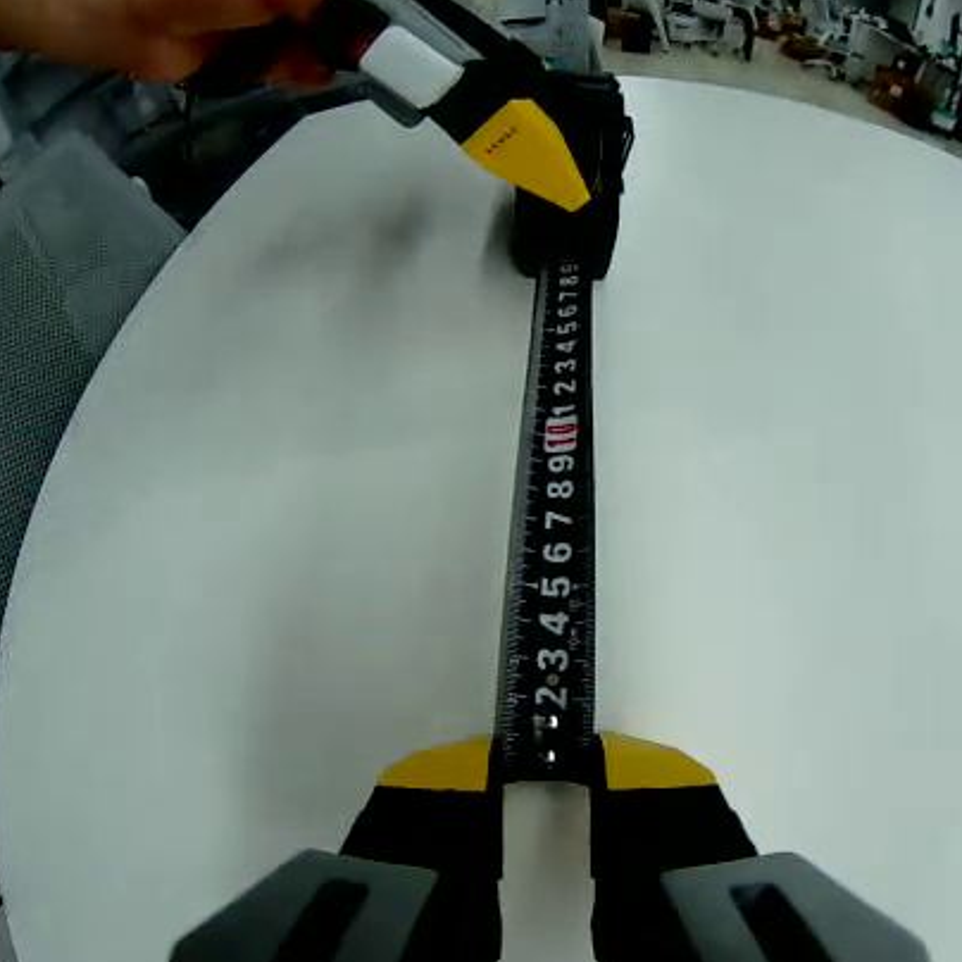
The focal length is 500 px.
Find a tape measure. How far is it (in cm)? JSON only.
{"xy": [541, 734], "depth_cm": 11.1}
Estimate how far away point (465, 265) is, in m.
0.216
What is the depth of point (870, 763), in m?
0.116
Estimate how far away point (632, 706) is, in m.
0.129
